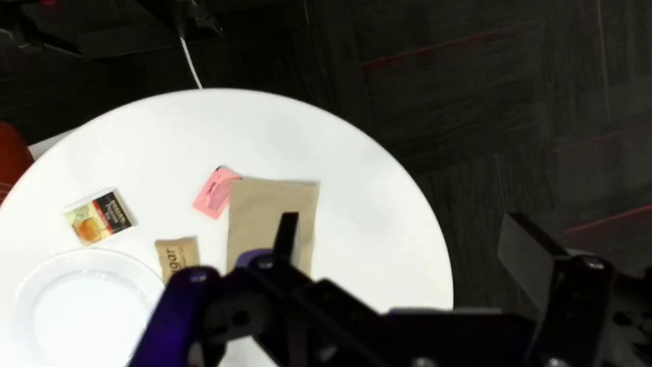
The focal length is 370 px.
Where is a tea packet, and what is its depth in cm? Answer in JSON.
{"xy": [100, 218], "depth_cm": 44.3}
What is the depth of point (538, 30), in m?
1.299
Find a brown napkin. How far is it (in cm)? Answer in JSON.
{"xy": [257, 214], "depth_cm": 46.7}
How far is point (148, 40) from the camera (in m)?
1.084
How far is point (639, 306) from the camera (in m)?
0.111
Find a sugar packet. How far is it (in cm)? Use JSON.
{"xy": [177, 254], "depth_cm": 46.1}
